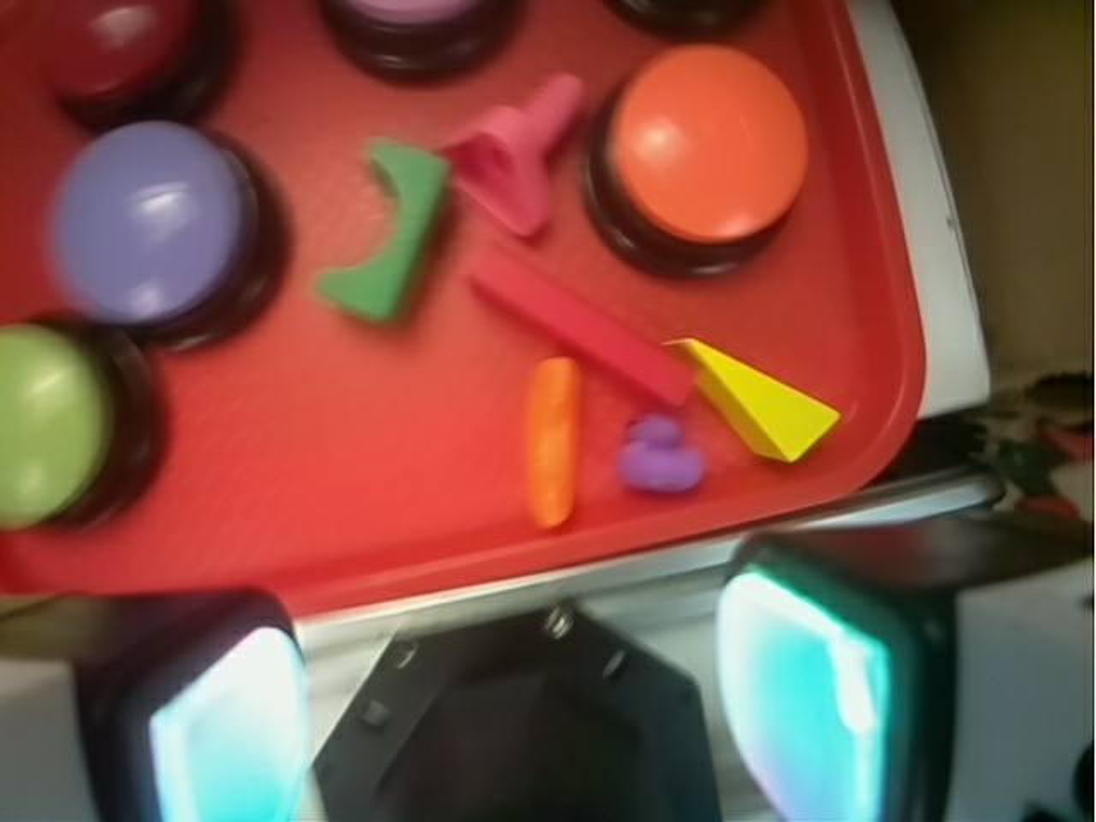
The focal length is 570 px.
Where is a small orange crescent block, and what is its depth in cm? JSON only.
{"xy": [553, 393], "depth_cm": 21.2}
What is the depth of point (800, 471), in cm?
23.0
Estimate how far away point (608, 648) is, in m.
0.206
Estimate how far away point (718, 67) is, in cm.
20.4
